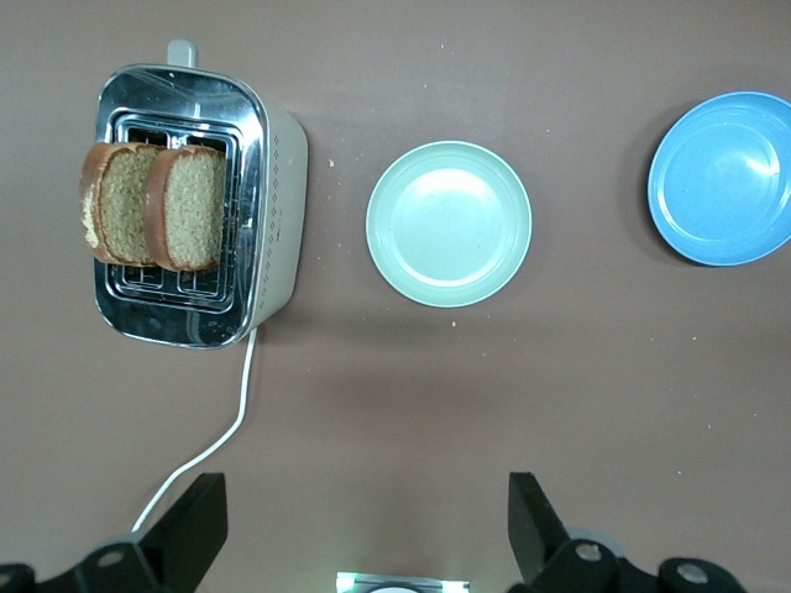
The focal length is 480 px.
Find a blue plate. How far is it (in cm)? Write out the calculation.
Location: (718, 179)
Opposite edges: (719, 96), (719, 264)
Apparent size = 264 − 96 = 168 px
True size ≈ 19.5 cm
Distance = focal length × true size ÷ apparent size = 480 × 19.5 ÷ 168 = 55.7 cm
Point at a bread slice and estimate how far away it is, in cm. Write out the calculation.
Location: (114, 178)
Opposite edges: (114, 264), (123, 143)
Apparent size = √((123 − 114)² + (264 − 143)²) = 121 px
True size ≈ 10.0 cm
Distance = focal length × true size ÷ apparent size = 480 × 10.0 ÷ 121 = 39.7 cm
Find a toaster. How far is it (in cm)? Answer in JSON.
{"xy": [174, 104], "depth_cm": 40.6}
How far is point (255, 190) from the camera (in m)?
0.422
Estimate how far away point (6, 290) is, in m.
0.636
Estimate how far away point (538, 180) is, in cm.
58.5
